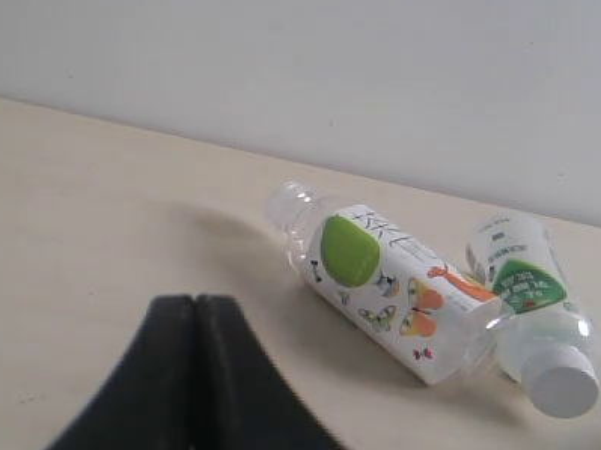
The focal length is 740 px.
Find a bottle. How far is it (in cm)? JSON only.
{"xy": [422, 310], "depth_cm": 44.4}
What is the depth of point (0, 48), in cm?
69.2
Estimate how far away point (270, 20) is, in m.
0.686
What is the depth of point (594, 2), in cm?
68.6
